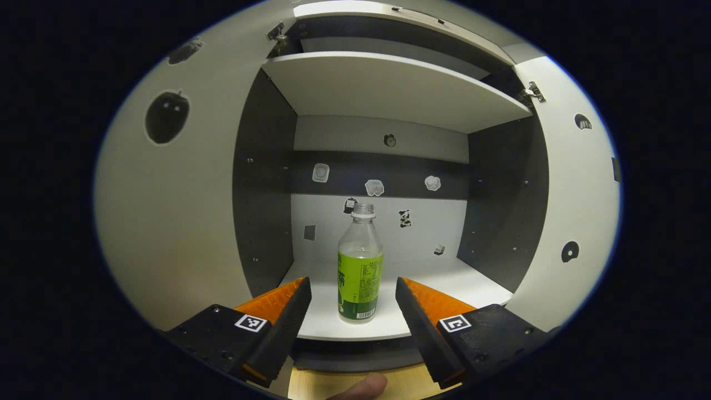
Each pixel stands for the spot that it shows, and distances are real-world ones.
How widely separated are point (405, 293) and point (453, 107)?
1.257 ft

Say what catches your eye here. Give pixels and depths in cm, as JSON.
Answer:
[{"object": "bottle", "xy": [360, 266], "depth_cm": 20.5}]

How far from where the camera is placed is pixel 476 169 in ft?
1.32

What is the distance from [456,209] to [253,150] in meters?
0.51

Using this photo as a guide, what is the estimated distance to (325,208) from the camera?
41.6 cm

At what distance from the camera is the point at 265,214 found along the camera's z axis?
25.9cm

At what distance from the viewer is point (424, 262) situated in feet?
1.50

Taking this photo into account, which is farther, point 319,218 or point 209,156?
point 319,218

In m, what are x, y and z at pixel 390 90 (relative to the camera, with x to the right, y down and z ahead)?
(0.064, -0.231, 0.256)

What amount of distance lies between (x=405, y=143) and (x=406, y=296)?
410 mm

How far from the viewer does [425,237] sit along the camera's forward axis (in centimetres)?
45.1

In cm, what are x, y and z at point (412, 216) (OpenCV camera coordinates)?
(14.9, 3.9, 43.9)

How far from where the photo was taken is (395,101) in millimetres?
301

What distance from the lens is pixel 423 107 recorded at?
31.0 cm

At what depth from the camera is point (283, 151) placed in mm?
323

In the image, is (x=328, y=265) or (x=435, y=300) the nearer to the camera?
(x=435, y=300)

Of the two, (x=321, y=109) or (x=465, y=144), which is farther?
(x=465, y=144)

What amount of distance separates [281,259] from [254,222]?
15.3 centimetres
